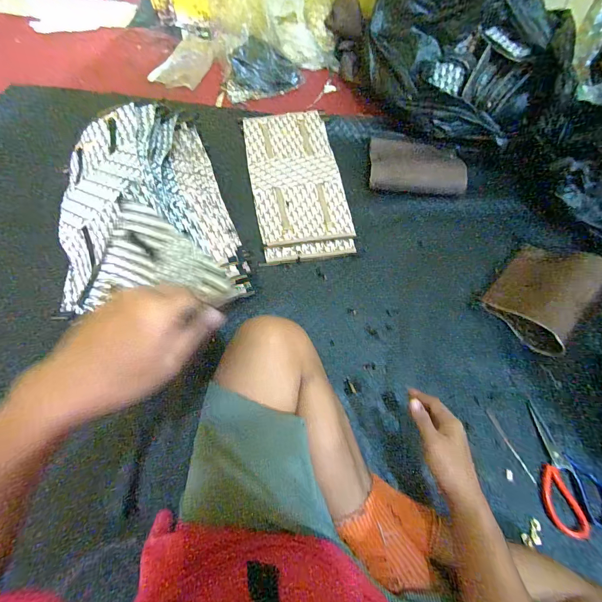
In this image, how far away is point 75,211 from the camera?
26.31 inches

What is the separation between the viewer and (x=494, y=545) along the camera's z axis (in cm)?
39.6

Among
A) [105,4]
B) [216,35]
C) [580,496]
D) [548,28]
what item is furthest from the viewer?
[105,4]

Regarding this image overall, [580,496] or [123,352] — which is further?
[580,496]

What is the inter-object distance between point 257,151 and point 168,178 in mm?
339

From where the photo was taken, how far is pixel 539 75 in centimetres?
82.1

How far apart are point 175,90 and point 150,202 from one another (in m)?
0.696

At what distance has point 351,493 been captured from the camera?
0.481m

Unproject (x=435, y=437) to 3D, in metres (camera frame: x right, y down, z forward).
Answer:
(0.186, 0.189, 0.458)

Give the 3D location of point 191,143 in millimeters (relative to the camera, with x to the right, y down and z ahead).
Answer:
(-264, -378, 796)

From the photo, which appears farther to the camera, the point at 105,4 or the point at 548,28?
the point at 105,4

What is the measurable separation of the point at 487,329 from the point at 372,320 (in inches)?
9.76

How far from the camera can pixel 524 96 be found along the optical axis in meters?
0.850

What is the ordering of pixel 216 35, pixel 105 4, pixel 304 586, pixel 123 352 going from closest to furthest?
pixel 123 352, pixel 304 586, pixel 216 35, pixel 105 4

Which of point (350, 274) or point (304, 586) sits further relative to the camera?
point (350, 274)

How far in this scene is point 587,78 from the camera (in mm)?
1162

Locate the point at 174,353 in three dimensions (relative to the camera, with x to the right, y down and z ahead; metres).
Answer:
(-0.101, 0.041, 0.264)

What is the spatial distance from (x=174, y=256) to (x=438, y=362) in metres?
0.561

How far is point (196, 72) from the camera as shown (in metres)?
1.055

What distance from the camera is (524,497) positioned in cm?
61.6

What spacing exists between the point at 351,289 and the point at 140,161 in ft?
1.640

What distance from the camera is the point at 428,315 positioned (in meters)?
0.743

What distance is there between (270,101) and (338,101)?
0.703ft
